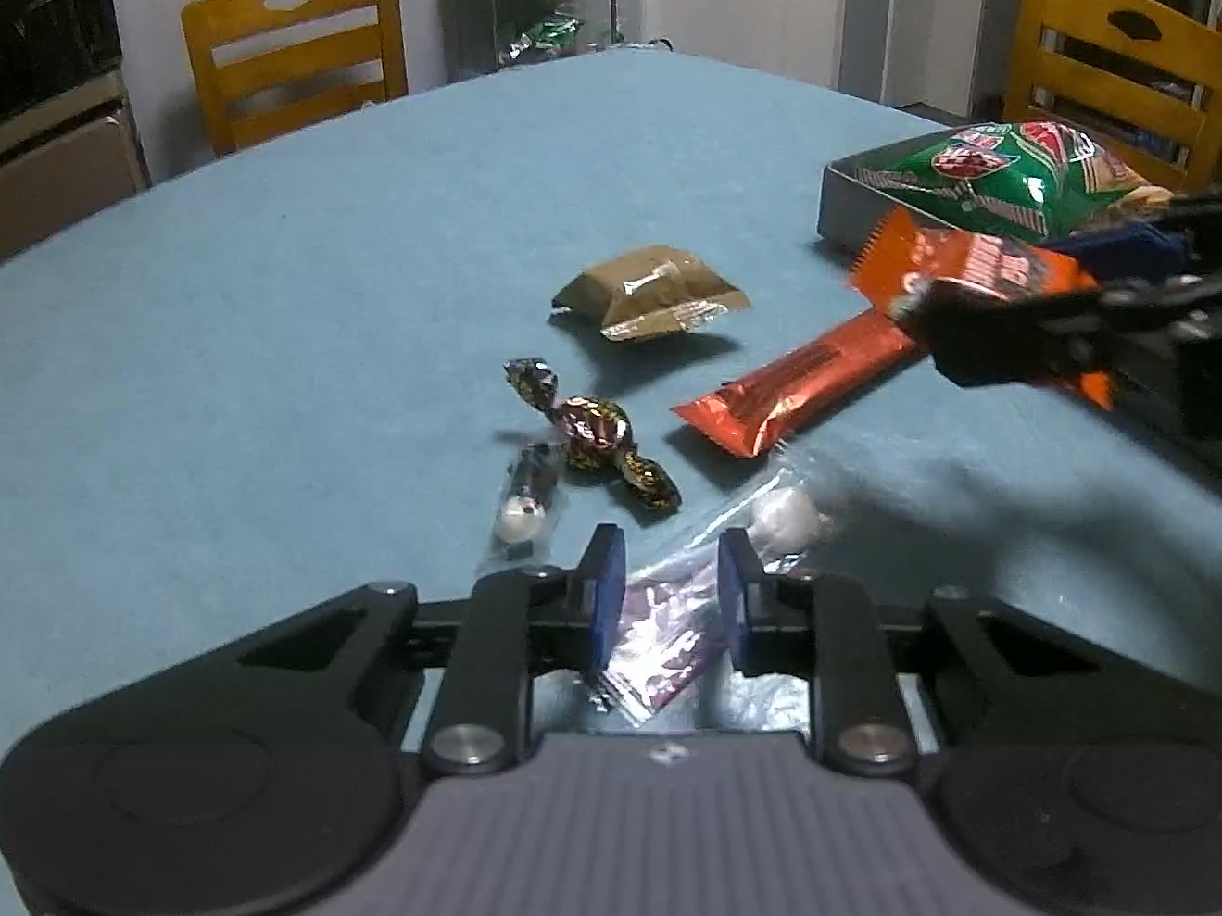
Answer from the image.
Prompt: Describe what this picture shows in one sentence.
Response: A black and grey gripper reaches over a blue-covered table scattered with wrapped snacks and candies, while another gripper at the right holds an orange packet and wooden chairs stand in the background.

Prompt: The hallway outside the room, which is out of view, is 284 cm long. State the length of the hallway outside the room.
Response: The hallway outside the room is 284 cm long.

Prompt: the depth at the brown packet at x=648, y=292, in inches? Roughly is fine. Answer in a sentence.
Response: The brown packet at x=648, y=292 sits about 10 inches away.

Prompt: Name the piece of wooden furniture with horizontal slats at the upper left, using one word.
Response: Chair

